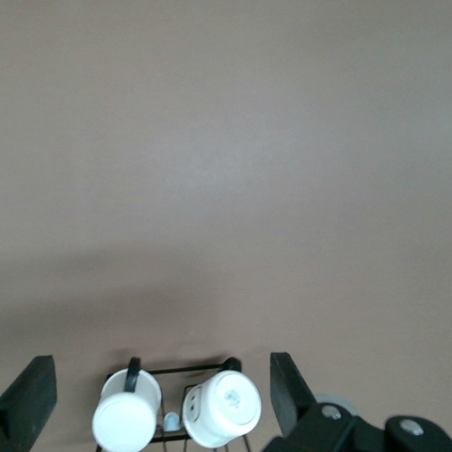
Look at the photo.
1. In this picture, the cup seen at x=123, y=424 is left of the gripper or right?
Left
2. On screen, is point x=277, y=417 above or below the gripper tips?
Below
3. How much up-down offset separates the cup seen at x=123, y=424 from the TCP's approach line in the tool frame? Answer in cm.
Down 25.1 cm
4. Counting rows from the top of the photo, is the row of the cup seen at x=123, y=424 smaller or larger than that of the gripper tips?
Larger
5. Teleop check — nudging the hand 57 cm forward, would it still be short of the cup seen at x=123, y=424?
No
